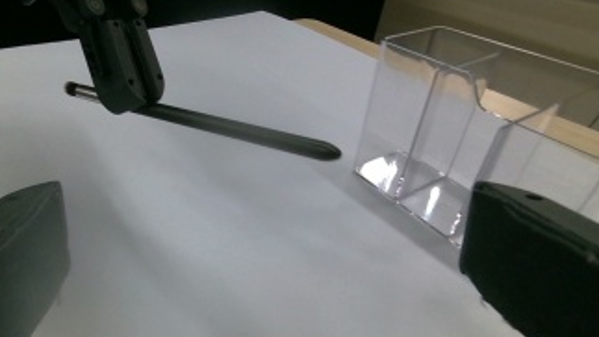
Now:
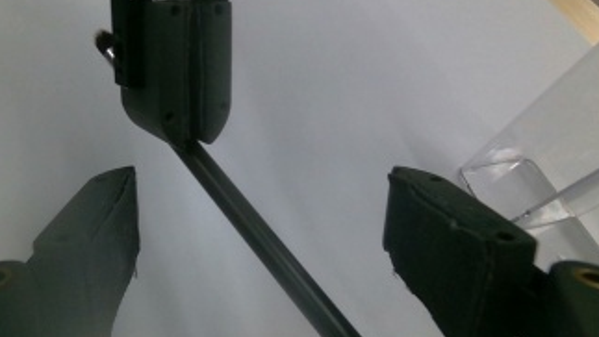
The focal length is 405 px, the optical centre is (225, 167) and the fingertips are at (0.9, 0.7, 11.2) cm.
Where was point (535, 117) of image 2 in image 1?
[379, 114]
